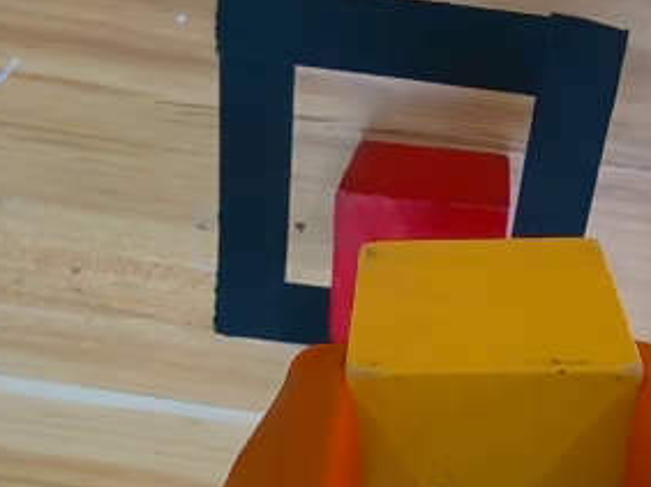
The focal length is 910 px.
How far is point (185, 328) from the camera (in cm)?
27.1
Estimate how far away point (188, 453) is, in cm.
29.3
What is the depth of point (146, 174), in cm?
24.9
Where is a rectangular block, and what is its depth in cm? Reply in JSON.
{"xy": [492, 358], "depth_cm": 12.8}
